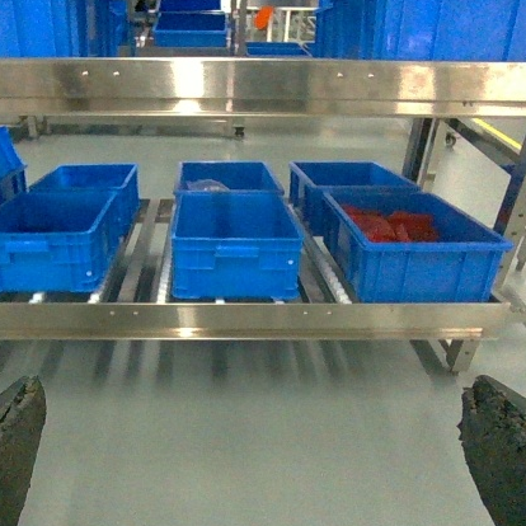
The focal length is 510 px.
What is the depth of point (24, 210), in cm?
158.4
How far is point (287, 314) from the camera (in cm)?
121.8
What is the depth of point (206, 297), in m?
1.276
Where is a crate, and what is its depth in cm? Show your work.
Pixel: (257, 266)
Endpoints: (172, 246), (301, 246)
Span in the image = 301 - 172 = 129 px
Real span ≈ 30.4 cm
Depth = focal length * real span / span in the image = 510 * 30.4 / 129 = 120.2 cm
